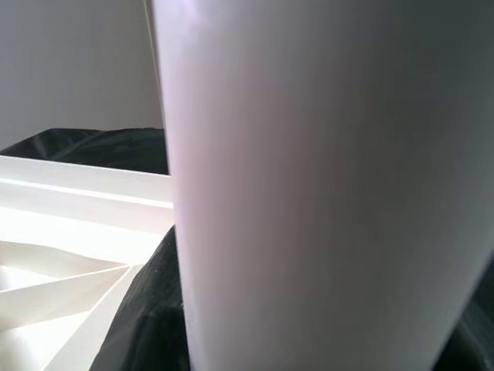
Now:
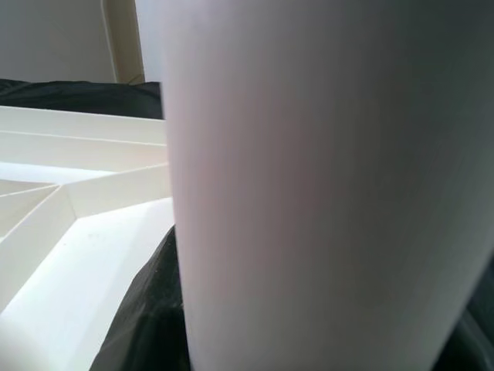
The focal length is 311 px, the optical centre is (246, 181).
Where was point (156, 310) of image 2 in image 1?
on the gripper
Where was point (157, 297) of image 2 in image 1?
on the gripper
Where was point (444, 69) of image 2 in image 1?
out of view
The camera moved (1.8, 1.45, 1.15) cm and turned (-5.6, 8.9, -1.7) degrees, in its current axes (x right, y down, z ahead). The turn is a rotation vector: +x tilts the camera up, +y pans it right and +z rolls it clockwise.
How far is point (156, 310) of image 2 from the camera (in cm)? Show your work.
Same point in image 1: it moves with the camera, so can't triangulate
Depth ≈ 5.8 cm
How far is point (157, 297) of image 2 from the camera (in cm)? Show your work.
Same point in image 1: it moves with the camera, so can't triangulate
Depth ≈ 6.0 cm
